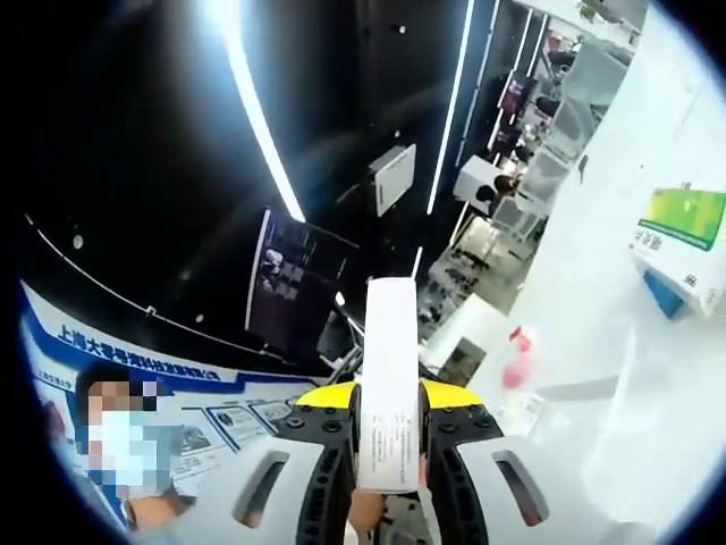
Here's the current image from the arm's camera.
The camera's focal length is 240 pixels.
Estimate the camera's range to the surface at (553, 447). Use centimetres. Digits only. 15
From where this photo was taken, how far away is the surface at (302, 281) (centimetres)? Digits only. 82
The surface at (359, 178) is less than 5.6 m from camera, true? Yes.
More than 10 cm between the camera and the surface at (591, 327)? Yes.
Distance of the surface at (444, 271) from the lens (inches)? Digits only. 190
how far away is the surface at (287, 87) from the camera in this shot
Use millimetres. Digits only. 1423
